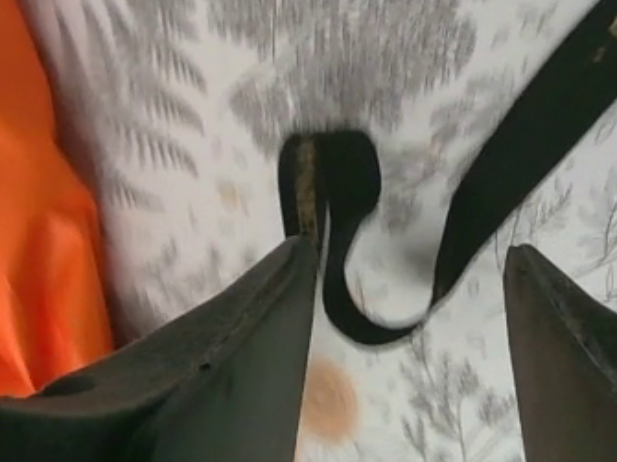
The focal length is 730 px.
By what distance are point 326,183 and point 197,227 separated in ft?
0.298

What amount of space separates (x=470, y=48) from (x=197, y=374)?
176mm

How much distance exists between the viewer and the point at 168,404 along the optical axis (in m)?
0.071

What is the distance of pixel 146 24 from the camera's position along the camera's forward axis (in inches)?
12.10

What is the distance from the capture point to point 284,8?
0.871 feet

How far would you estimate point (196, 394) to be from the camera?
0.076 metres

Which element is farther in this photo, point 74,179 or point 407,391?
point 74,179

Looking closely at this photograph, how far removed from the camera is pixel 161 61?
1.014 feet

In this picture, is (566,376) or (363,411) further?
(363,411)

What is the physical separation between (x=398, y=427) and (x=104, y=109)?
19.0 centimetres

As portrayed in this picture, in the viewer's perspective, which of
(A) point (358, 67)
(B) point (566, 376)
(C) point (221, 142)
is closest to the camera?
(B) point (566, 376)

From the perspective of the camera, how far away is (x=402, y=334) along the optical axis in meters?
0.281

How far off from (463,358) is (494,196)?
0.219 ft

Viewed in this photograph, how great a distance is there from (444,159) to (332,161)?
40mm

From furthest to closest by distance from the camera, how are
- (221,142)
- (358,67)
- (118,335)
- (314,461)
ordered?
1. (118,335)
2. (314,461)
3. (221,142)
4. (358,67)

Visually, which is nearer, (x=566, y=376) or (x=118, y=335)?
(x=566, y=376)

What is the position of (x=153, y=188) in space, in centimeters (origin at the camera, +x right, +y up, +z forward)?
(-6.8, 2.0, 33.7)

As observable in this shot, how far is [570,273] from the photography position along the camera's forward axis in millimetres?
235

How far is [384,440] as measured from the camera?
307mm

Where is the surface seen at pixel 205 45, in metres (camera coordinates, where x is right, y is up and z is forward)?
(-0.041, 0.074, 0.293)

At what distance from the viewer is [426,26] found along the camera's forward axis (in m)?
0.236

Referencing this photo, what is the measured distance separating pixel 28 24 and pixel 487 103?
8.97 inches

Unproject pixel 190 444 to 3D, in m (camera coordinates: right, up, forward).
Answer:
(-0.011, -0.020, 0.073)
